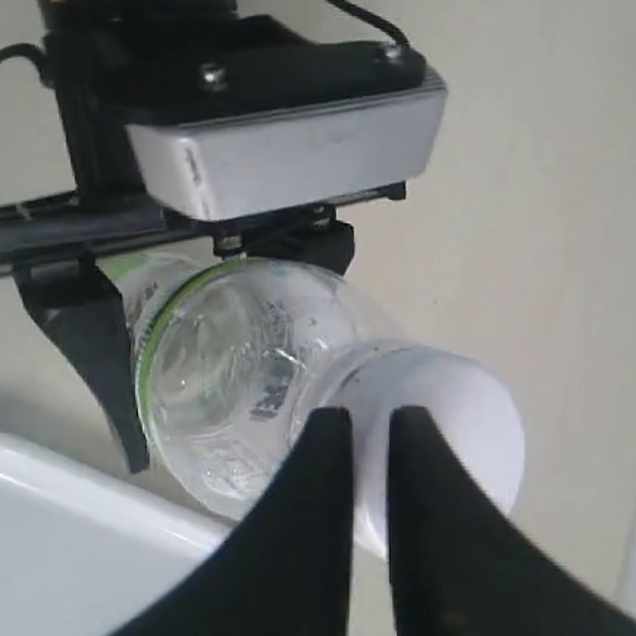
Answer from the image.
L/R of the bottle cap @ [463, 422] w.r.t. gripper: right
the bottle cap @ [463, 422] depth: 5 inches
